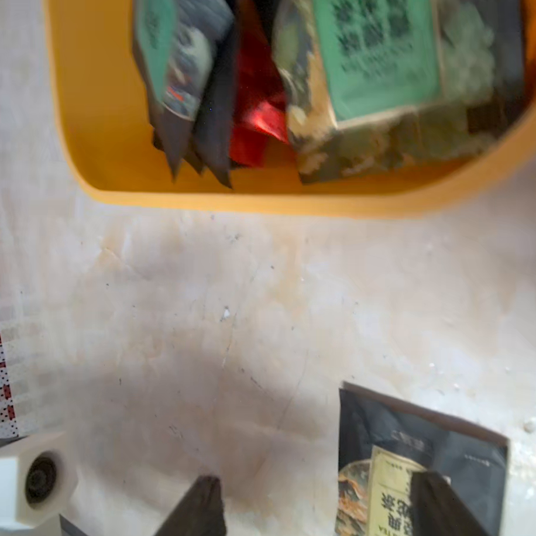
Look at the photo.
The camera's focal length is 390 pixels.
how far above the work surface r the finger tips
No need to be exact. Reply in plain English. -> I'd estimate 0.09 m.
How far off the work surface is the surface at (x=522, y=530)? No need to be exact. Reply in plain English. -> It's 0.00 m up.
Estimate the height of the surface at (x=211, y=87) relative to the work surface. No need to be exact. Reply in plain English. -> It's 0.07 m up.
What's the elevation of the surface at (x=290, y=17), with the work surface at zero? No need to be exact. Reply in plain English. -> Its height is 0.05 m.
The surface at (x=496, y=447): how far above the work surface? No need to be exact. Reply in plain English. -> Its height is 0.00 m.
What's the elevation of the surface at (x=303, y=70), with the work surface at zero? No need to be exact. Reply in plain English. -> It's 0.05 m up.
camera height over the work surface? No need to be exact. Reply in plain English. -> The camera is at 0.16 m.
